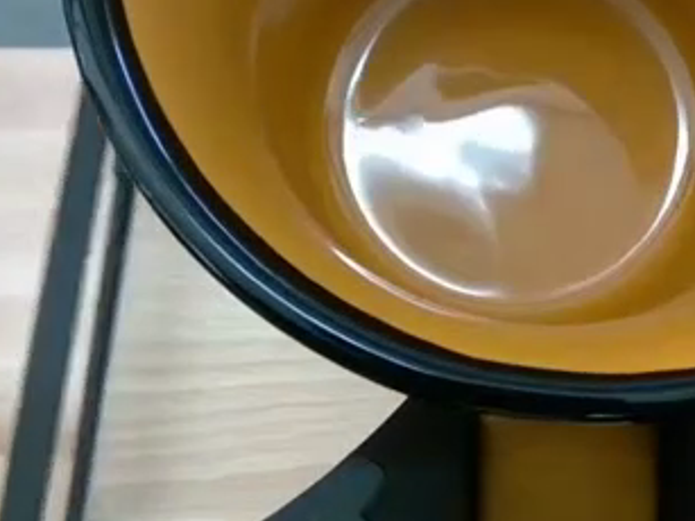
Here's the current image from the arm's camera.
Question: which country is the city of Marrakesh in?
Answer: Marrakesh is in Morocco.

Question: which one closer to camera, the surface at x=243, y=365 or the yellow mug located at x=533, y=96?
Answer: The yellow mug located at x=533, y=96

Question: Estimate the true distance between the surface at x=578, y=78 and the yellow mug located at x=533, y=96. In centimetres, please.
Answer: Roughly 0.9 centimeters

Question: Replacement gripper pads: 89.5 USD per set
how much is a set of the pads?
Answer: 89.5 USD

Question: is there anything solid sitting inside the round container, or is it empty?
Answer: No solid items are visible inside it, just a shiny reflection at the bottom.

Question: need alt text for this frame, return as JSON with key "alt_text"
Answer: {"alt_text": "Close-up from above of a glossy yellow-orange mug with a black rim over a light wood-grain surface with dark strips."}

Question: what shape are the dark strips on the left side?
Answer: They are long, straight and narrow.

